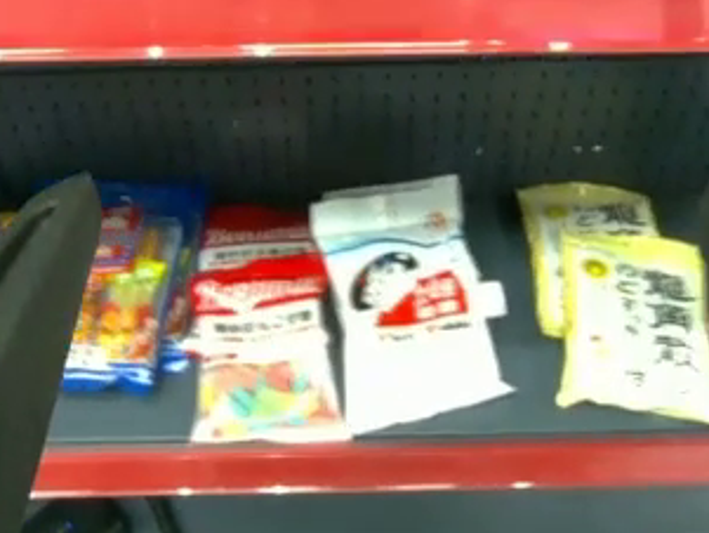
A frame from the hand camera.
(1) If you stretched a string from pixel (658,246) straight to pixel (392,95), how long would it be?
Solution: They're about 291mm apart.
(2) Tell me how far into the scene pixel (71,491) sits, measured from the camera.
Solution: It's about 640mm away.
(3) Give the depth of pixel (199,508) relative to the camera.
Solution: Pixel (199,508) sits about 993mm away.
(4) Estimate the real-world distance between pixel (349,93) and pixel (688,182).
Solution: approx 377mm
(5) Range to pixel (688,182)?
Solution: Pixel (688,182) sits about 819mm away.
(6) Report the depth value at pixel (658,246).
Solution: That's 741mm.
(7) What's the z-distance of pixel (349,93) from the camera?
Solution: Maybe 726mm.
